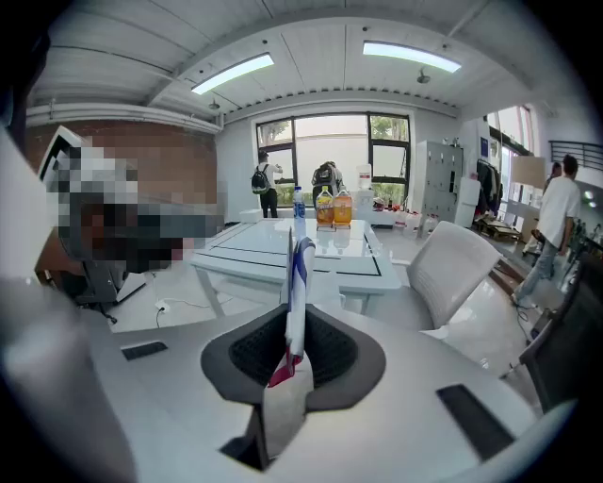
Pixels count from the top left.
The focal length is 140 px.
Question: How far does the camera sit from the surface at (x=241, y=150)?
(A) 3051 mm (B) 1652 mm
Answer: (A)

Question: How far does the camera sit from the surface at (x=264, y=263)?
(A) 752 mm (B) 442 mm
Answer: (B)

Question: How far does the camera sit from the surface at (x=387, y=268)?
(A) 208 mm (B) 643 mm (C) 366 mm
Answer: (C)

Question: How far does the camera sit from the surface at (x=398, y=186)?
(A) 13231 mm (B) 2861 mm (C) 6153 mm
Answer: (B)

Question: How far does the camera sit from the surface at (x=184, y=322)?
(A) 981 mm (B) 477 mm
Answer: (A)

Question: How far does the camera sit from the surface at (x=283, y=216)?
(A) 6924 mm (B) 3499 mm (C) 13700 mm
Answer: (B)

